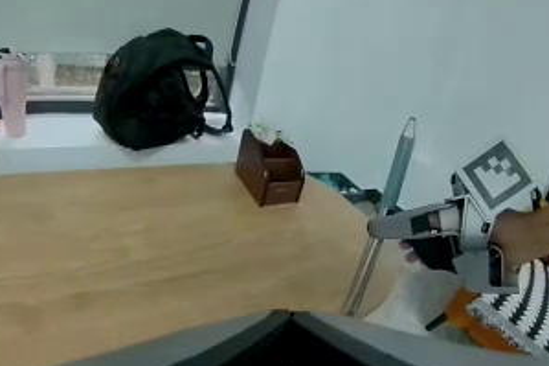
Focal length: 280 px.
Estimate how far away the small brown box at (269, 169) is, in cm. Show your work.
Actual size ~ 15.1 cm
Edges: (261, 205), (277, 141)
Apparent size = sqrt((277 - 261)**2 + (205 - 141)**2) = 66 px
Distance = focal length * actual size / apparent size = 280 * 15.1 / 66 = 64.1 cm
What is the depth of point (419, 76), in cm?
131.7
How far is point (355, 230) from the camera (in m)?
0.595
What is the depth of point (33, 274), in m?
0.294
